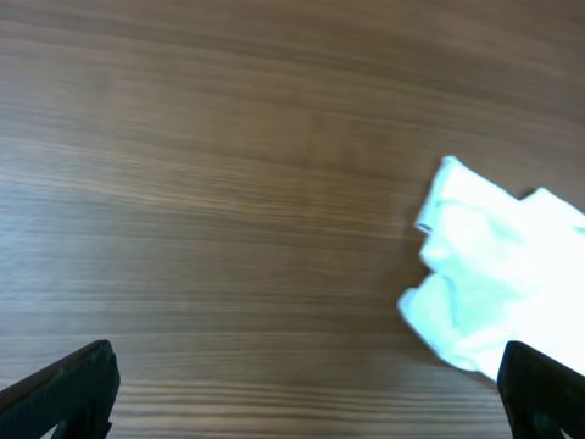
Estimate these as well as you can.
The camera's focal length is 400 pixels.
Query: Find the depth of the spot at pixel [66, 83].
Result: about 0.298 meters
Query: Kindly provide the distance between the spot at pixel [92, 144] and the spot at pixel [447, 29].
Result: about 0.350 meters
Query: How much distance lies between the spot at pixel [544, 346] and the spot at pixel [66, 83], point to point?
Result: about 0.451 meters
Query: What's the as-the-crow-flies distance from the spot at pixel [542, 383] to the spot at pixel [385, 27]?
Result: about 0.375 meters
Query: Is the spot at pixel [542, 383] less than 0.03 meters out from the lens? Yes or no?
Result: no
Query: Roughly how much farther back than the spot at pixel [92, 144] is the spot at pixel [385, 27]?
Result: about 0.084 meters
